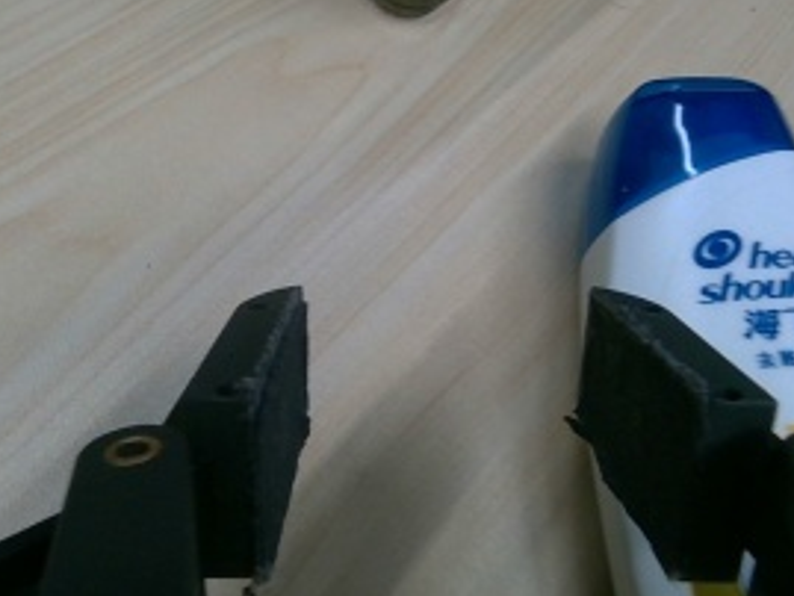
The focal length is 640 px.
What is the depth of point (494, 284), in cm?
15.1
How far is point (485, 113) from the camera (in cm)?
17.4
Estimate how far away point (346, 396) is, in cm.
13.4
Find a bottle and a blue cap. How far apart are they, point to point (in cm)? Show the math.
Bottle: at (712, 228), depth ≈ 12.5 cm
Blue cap: at (692, 125), depth ≈ 13.6 cm
Gap in the image plane ≈ 2.3 cm
Depth gap = 13.6 - 12.5 = 1.1 cm
Straight-line distance = √(gap in the image plane² + depth gap²) = √(2.3² + 1.1²) = 2.5 cm
